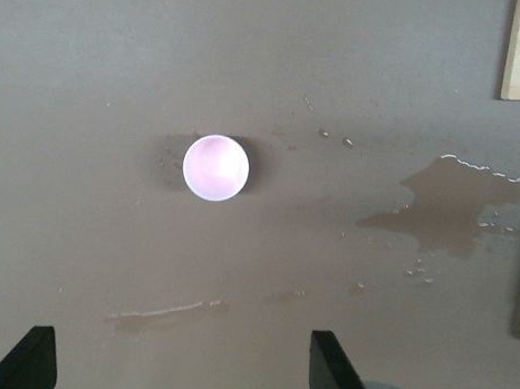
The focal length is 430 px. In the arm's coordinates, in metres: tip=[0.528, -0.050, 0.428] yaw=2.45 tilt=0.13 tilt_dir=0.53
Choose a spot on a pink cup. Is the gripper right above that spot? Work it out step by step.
Pink cup: pixel (215, 164)
Where the gripper would land: (217, 170)
Error right in the image ~ -0.002 m
Error up in the image ~ 0.009 m
Image right, in the arm's axes = (cos(yaw), sin(yaw)) = (cos(2.45), sin(2.45)) = (-0.770, 0.638)
Image up, in the arm's axes = (-sin(yaw), cos(yaw)) = (-0.638, -0.770)
Move = error right * image right + error up * image up = -0.002 * (-0.770, 0.638) + 0.009 * (-0.638, -0.770) = (-0.004, -0.008) m
Goal = tip + move = (0.528, -0.050) + (-0.004, -0.008) = (0.524, -0.058) m
Distance to move = sqrt((-0.004)**2 + (-0.008)**2) = 0.009 m
Lined up (within 0.02 m)? 0.009 < 0.02, so yes
